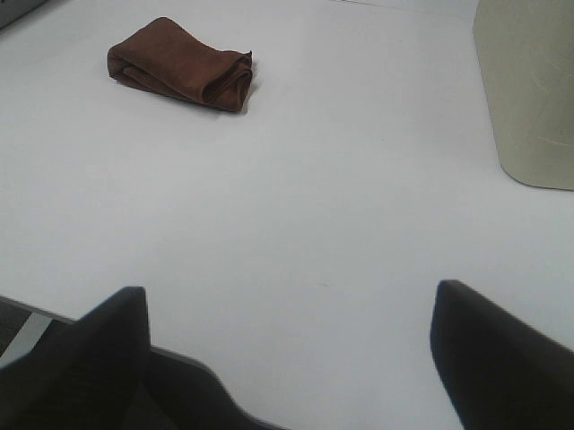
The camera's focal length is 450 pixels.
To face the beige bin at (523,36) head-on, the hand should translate 0.23 m to the right and 0.06 m up.
